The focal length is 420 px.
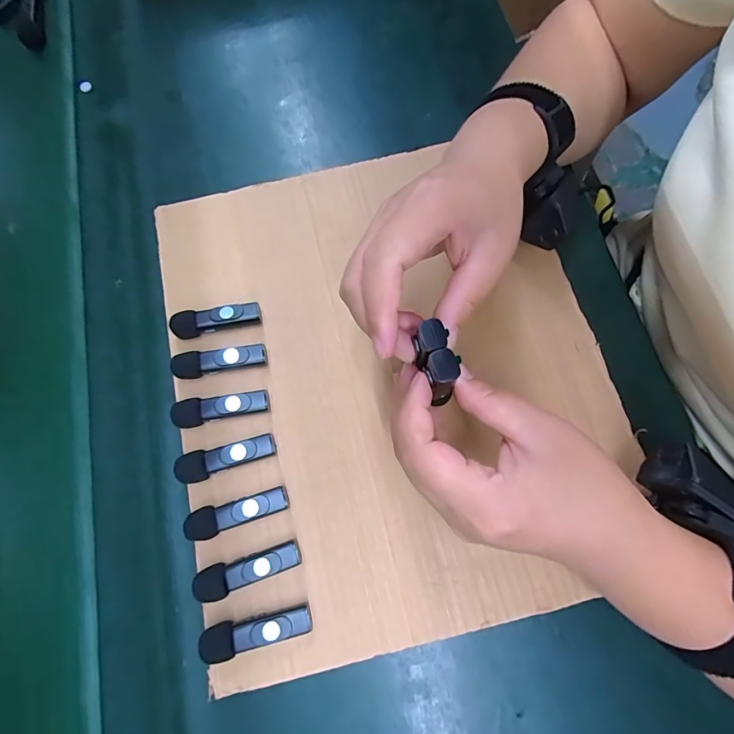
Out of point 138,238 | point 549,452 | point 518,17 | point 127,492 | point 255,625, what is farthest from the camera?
point 518,17

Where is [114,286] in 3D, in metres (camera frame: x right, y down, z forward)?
(-0.197, -0.063, 0.329)

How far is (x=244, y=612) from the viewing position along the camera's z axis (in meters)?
0.259

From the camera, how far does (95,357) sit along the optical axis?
0.310m

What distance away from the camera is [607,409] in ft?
0.949

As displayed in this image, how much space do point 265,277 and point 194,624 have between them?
0.783 feet

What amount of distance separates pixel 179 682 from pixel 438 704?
155 mm

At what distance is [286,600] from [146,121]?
1.342 ft

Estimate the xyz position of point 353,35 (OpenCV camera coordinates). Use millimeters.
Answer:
(-12, -315, 401)

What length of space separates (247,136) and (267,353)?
205mm

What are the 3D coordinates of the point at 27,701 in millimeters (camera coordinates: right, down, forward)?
(-455, 448, 565)

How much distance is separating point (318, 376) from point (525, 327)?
0.154 m

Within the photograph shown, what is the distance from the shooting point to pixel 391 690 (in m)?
0.251

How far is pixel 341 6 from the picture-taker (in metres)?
0.413

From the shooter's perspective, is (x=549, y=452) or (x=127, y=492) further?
(x=127, y=492)

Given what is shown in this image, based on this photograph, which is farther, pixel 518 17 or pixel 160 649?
pixel 518 17

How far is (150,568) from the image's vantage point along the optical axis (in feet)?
0.891

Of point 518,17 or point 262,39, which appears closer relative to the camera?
point 262,39

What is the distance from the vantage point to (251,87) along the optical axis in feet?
1.249

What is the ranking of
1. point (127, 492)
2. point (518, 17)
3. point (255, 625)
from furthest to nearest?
1. point (518, 17)
2. point (127, 492)
3. point (255, 625)

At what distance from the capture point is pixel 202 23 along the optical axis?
414 millimetres

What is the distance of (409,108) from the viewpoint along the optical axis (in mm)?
375

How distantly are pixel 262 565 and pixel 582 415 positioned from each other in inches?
9.06
